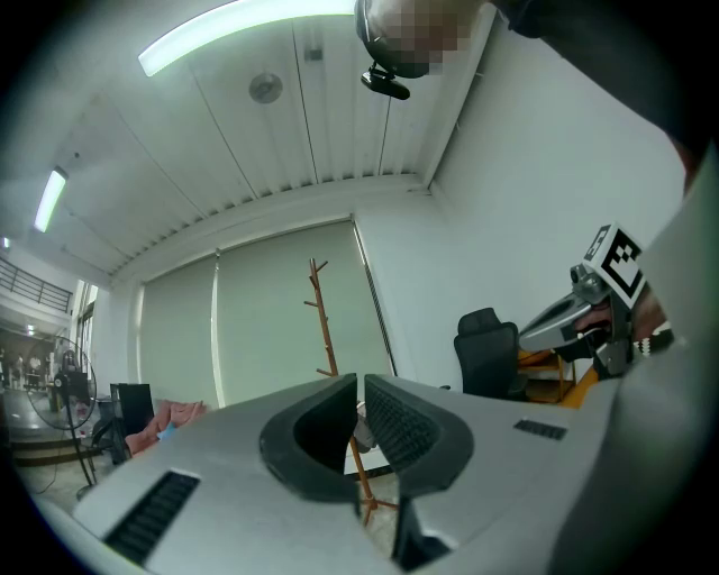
Question: Distance from the spot at pixel 270,375 to the coat stand @ 324,326 (metres)?
Answer: 1.09

Question: Distance from the spot at pixel 460,377 to the office chair @ 485,354 (metres)?
Answer: 0.34

Question: Distance from the spot at pixel 387,138 to the spot at pixel 400,261 (metres)?
Answer: 1.39

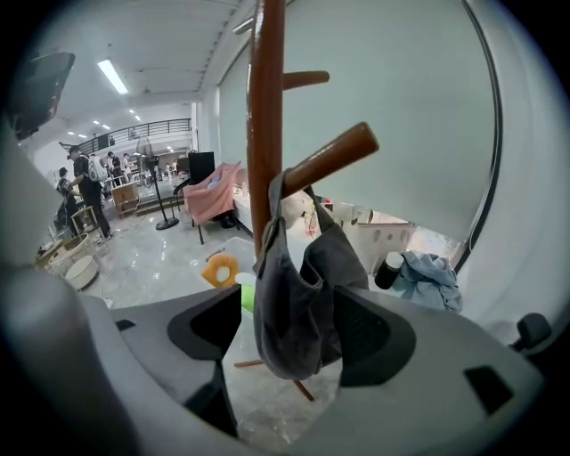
Question: Distance from the spot at pixel 244,114 to the spot at pixel 225,231 (metres)?
Answer: 1.66

Question: Distance from the spot at pixel 297,221 to the spot at pixel 341,104 (metres)?
Answer: 0.93

Question: Distance from the spot at pixel 214,254 to the spot at pixel 238,110 (metres)?
Answer: 2.02

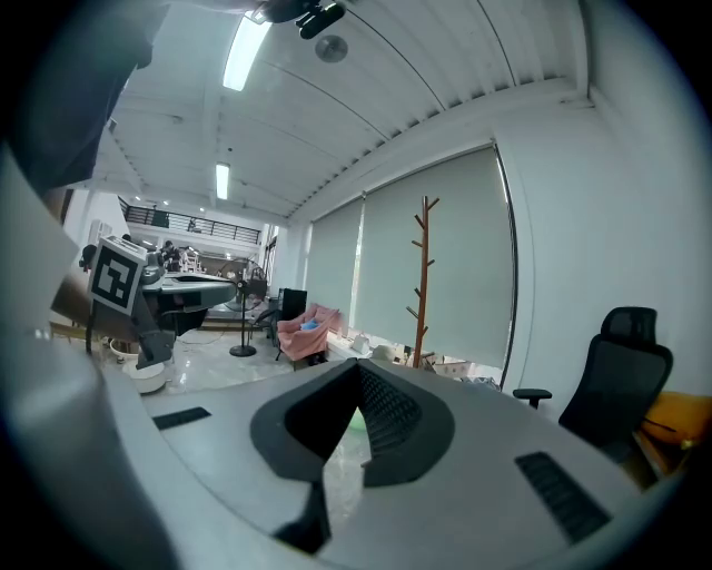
Question: Distance from the pink-draped chair @ 308,333 to the coat stand @ 423,278 (metres)?
Answer: 1.73

Question: Distance from the spot at pixel 355,296 to the spot at pixel 404,166 (metres)?
Answer: 1.90

Question: Distance from the spot at pixel 354,204 to the spot at pixel 434,218 (metres)?
Answer: 1.56

